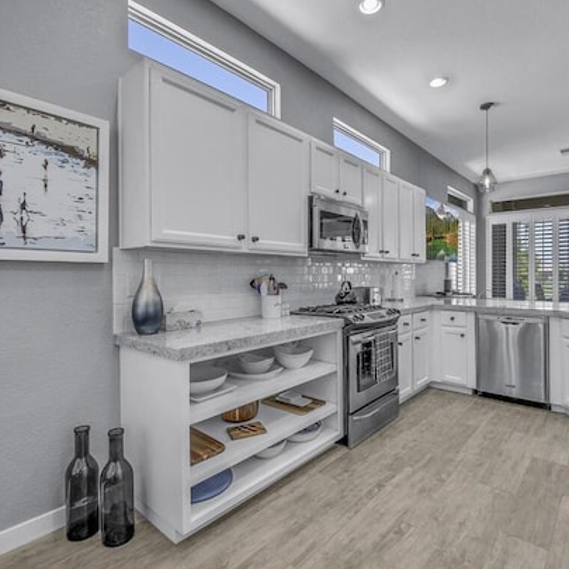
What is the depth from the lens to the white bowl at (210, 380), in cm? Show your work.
Edge pixels: (189, 379), (226, 379)
True size across the view ≈ 20.1 cm
Size in the image = 226 - 189 = 37 px
Focal length ≈ 380 px
Distance = focal length × true size / size in the image = 380 × 20.1 / 37 = 206.4 cm
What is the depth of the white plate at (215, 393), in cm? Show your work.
Edge pixels: (190, 401), (236, 384)
True size across the view ≈ 25.3 cm
Size in the image = √((236 - 190)² + (401 - 384)²) = 49 px
Distance = focal length × true size / size in the image = 380 × 25.3 / 49 = 196.2 cm
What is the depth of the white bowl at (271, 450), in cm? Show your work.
Edge pixels: (256, 457), (287, 441)
True size across the view ≈ 20.6 cm
Size in the image = √((287 - 256)² + (457 - 441)²) = 35 px
Distance = focal length × true size / size in the image = 380 × 20.6 / 35 = 223.7 cm
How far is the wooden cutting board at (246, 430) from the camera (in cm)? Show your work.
Edge pixels: (227, 434), (265, 426)
True size across the view ≈ 22.3 cm
Size in the image = √((265 - 227)² + (434 - 426)²) = 39 px
Distance = focal length × true size / size in the image = 380 × 22.3 / 39 = 217.3 cm
